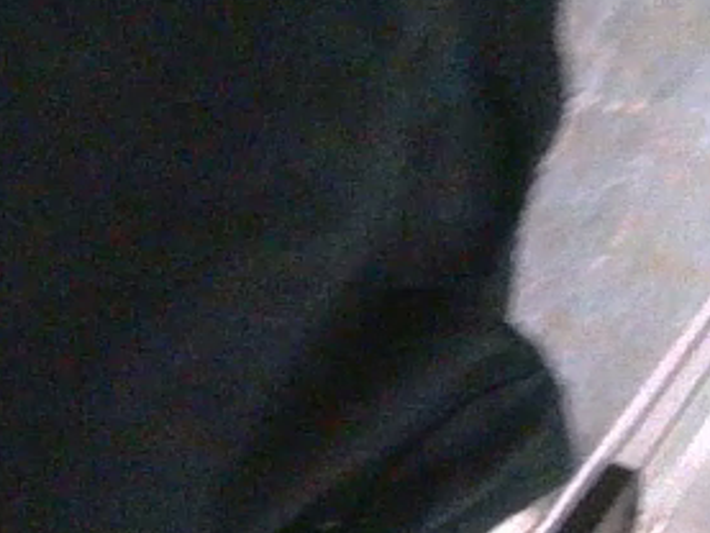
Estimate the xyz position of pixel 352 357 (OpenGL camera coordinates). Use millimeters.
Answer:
(-1, -16, -177)

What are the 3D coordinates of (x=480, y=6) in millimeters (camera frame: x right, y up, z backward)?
(22, 47, -188)

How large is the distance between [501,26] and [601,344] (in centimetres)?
14.8

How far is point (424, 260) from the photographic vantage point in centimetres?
19.2

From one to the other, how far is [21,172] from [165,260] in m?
0.03

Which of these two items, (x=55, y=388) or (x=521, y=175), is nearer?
(x=55, y=388)

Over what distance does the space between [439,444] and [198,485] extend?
0.194 ft

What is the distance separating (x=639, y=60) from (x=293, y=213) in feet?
0.50

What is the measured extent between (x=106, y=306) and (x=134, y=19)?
3.6cm

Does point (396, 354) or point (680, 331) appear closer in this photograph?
point (396, 354)

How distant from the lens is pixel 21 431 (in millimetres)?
121

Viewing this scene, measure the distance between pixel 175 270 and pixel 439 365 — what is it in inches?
2.49

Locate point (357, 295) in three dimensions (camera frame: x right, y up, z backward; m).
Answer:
(0.000, -0.005, -0.175)

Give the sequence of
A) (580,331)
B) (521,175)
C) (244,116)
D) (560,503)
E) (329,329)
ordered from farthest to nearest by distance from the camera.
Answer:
(560,503), (580,331), (521,175), (329,329), (244,116)

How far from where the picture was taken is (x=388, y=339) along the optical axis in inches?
7.13

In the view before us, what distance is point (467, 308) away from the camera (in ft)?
0.63

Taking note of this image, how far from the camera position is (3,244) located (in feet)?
0.37

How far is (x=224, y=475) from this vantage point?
15.5cm

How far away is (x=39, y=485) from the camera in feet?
0.41

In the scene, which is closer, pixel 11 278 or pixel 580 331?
pixel 11 278

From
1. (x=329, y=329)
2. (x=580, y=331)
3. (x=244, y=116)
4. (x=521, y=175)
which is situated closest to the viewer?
(x=244, y=116)

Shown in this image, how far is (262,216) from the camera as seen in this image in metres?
0.15

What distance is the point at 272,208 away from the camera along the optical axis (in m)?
0.15
